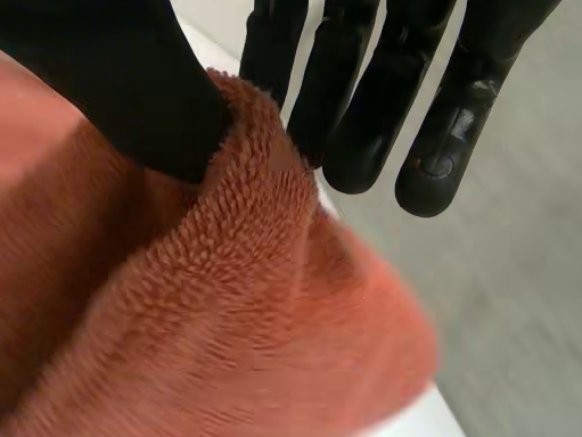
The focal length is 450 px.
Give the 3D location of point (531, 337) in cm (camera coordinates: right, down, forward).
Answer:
(29.7, 14.7, 55.8)

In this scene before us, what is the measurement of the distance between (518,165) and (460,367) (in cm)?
27.8

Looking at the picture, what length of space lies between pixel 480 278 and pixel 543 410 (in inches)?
6.62

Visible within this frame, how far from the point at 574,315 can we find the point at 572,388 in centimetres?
8.4

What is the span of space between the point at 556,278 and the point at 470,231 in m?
0.116

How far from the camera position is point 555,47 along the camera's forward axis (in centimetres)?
59.6

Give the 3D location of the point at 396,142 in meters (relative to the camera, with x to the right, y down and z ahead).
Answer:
(0.163, -0.117, 0.692)

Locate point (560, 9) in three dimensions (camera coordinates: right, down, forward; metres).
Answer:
(0.368, -0.285, 0.601)

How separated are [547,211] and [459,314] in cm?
17.5

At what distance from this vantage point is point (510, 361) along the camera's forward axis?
56.5 centimetres

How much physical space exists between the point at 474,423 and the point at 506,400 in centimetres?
5.1

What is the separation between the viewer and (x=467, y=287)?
1.990ft

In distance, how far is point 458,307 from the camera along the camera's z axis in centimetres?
60.8

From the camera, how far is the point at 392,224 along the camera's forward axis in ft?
2.217

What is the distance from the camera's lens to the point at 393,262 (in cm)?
66.5

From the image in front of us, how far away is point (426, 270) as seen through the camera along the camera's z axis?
63.8 cm

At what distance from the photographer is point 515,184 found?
1.955 ft

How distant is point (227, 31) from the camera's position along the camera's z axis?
82.9 cm
